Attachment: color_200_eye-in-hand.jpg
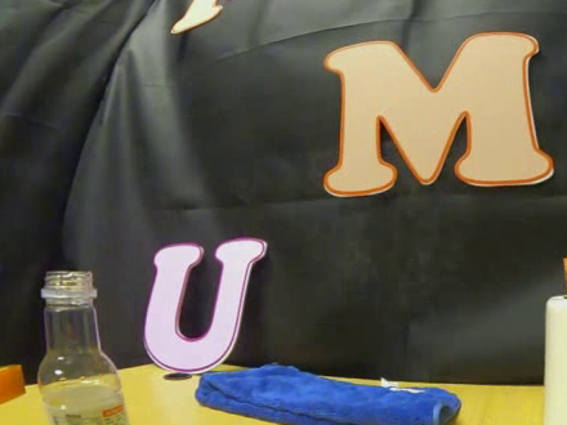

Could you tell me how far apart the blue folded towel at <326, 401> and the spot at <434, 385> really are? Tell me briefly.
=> Estimated: 28.1 cm.
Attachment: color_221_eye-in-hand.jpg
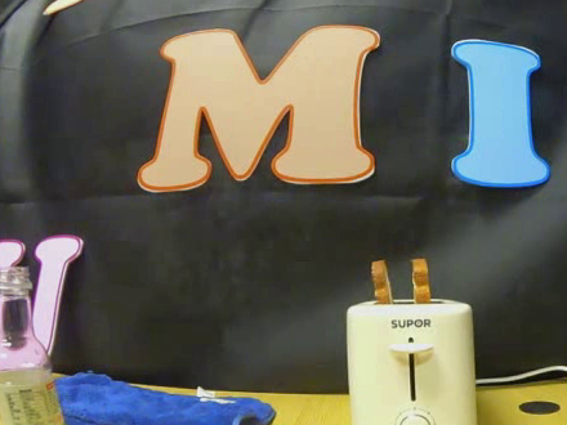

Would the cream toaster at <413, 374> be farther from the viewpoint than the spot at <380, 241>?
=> No
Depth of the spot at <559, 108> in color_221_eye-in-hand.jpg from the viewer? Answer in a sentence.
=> The spot at <559, 108> in color_221_eye-in-hand.jpg sits about 59.3 cm away.
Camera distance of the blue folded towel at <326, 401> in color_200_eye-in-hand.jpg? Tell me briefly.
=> Estimated at 44.7 cm.
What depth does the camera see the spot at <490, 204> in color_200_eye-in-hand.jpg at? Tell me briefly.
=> Somewhere near 59.3 cm.
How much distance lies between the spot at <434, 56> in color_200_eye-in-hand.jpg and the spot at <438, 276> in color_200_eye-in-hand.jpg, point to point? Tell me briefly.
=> Around 46.0 cm.
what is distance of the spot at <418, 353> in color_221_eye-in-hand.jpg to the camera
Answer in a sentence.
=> The depth is 33.6 cm.
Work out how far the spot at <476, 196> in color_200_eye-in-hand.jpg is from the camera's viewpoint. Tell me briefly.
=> Close to 60.8 cm.
